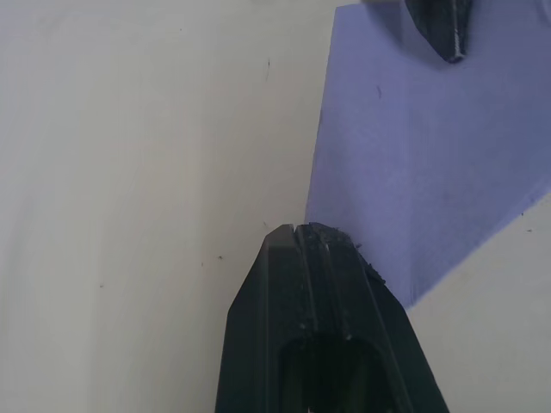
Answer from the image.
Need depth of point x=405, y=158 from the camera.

From where the picture was taken, point x=405, y=158 is about 9.8cm away.

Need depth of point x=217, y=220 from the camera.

From where the picture was taken, point x=217, y=220 is about 13.9cm away.

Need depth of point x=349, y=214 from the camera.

From where the picture was taken, point x=349, y=214 is about 9.6cm away.

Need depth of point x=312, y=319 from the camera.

From where the picture was taken, point x=312, y=319 is about 5.7cm away.

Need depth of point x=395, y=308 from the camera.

From where the picture was taken, point x=395, y=308 is about 6.5cm away.

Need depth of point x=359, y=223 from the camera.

From where the picture was taken, point x=359, y=223 is about 9.3cm away.

